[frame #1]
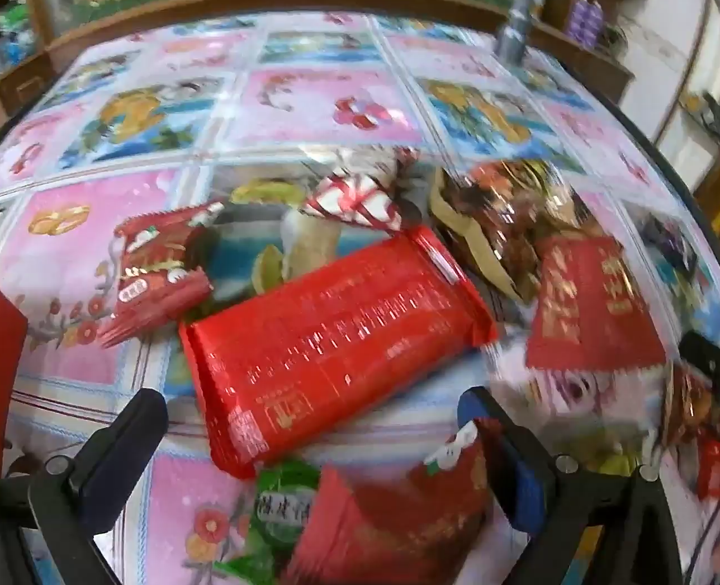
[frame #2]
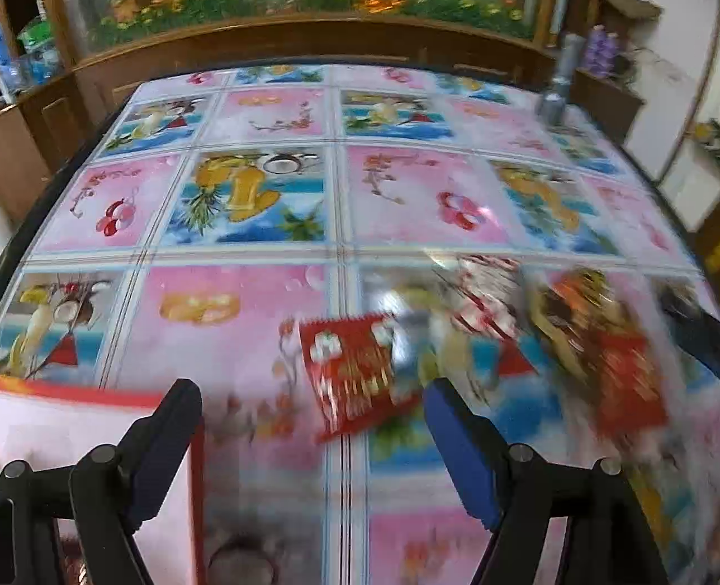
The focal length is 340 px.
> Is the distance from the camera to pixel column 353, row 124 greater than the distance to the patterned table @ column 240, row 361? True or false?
True
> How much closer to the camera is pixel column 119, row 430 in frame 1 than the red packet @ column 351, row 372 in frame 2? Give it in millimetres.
97 mm
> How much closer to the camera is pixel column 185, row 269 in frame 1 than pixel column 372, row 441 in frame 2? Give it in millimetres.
58 mm
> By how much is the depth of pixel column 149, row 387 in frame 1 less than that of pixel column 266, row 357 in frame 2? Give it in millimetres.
81 mm
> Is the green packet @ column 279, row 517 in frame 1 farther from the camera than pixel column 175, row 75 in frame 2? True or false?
False
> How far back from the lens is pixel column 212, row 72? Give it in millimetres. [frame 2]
About 409 mm
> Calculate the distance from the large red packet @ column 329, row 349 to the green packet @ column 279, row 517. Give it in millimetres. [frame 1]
About 57 mm
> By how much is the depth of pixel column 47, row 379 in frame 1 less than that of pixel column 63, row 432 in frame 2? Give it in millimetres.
31 mm
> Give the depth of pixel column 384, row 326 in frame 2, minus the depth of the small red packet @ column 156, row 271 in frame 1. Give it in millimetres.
84 mm
